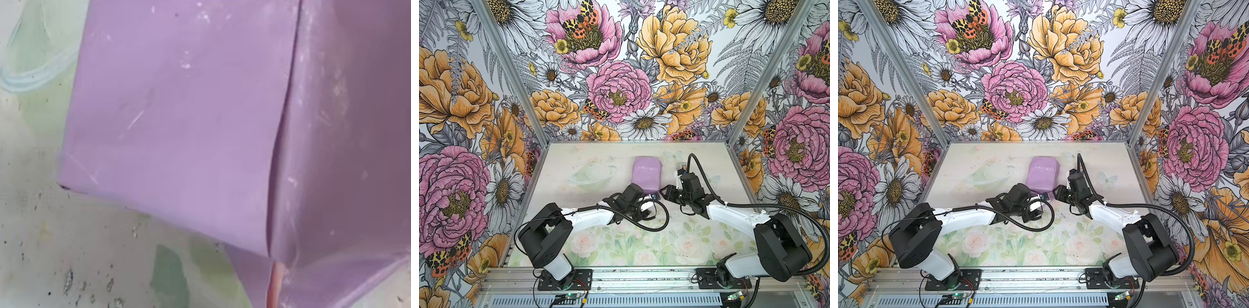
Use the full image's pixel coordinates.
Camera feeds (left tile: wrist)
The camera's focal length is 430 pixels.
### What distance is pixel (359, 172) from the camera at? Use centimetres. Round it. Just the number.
12

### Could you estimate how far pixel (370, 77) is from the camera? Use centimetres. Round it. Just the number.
12

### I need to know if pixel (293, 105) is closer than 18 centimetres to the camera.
Yes.

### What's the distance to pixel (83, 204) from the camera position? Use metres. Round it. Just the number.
0.37

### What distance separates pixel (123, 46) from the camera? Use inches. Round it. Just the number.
7

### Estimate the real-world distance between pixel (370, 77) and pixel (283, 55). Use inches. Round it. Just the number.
1

